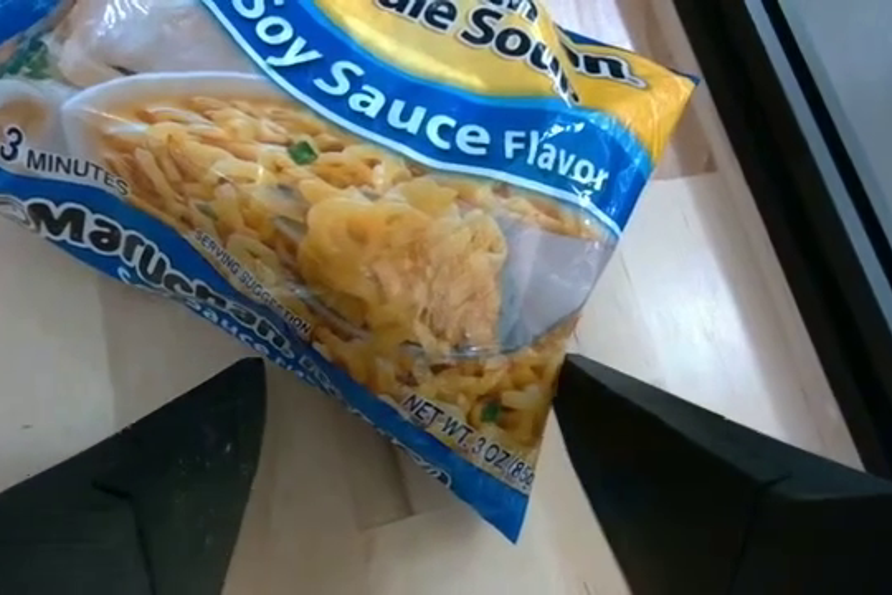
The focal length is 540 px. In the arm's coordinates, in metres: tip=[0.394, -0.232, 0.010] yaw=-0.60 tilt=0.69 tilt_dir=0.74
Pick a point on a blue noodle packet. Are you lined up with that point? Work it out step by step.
Blue noodle packet: pixel (339, 248)
Where the gripper would land, going straight down: (421, 386)
Gap right in the picture ≈ -0.020 m
Gap up in the picture ≈ 0.018 m
Picture right, in the arm's axes = (cos(yaw), sin(yaw)) = (cos(-0.60), sin(-0.60)) = (0.825, -0.565)
Picture up, in the arm's axes = (-sin(yaw), cos(yaw)) = (0.565, 0.825)
Move = gap right * picture right + gap up * picture up = -0.020 * (0.825, -0.565) + 0.018 * (0.565, 0.825) = (-0.006, 0.026) m
New position = tip + move = (0.394, -0.232) + (-0.006, 0.026) = (0.388, -0.206) m
Length of the move = sqrt((-0.006)^2 + 0.026^2) = 0.027 m
Lined up (within 0.02 m)? 0.027 >= 0.02, so no
